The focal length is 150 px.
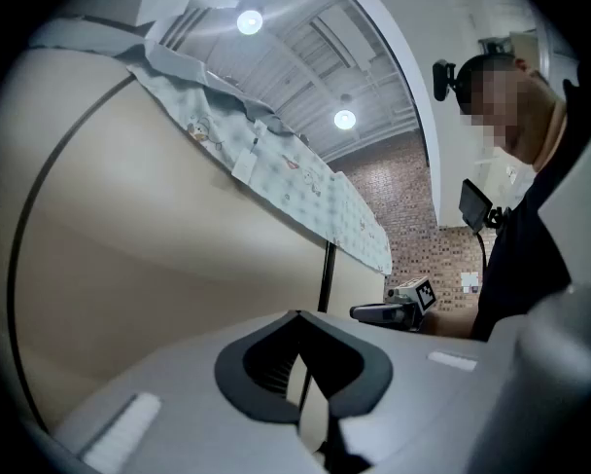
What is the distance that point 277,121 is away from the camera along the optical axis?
1.455 ft

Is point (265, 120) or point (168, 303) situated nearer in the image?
point (168, 303)

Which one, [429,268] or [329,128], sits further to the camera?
[329,128]

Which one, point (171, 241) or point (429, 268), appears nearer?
point (171, 241)

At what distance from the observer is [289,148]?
494mm

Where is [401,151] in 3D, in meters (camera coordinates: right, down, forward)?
(2.659, -2.164, 2.891)

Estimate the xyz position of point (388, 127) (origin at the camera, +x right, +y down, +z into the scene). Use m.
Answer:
(2.634, -3.157, 3.189)

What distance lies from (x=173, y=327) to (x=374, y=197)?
3717mm

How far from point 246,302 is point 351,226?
0.585 metres

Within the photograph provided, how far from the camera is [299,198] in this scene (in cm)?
49.5

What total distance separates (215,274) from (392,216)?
3259 millimetres

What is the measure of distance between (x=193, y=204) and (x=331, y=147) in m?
5.445

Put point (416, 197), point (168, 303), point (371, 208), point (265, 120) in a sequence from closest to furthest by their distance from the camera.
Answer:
point (168, 303) → point (265, 120) → point (416, 197) → point (371, 208)

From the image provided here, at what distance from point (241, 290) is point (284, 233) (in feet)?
0.660

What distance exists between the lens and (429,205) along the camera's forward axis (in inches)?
86.03

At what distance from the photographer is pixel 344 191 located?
699mm

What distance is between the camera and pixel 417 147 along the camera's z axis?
8.568 ft

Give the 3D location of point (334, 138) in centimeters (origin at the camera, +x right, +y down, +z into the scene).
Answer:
(128.0, -323.2, 420.9)

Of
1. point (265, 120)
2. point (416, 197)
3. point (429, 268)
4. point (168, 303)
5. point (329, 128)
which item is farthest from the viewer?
point (329, 128)

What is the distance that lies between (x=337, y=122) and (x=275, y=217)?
3977 millimetres

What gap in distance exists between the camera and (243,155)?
34.8 centimetres

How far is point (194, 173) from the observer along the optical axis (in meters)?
0.277

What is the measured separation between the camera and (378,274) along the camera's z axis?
1.014 metres
